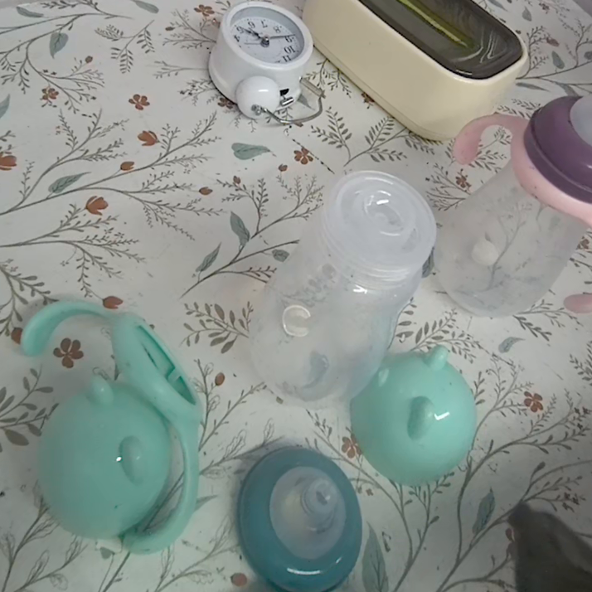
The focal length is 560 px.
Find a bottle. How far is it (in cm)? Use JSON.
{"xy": [570, 177], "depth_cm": 31.4}
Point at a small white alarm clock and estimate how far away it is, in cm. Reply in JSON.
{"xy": [261, 52], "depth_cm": 46.0}
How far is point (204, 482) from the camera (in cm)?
30.0
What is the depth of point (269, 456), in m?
0.300
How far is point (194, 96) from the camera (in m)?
0.466
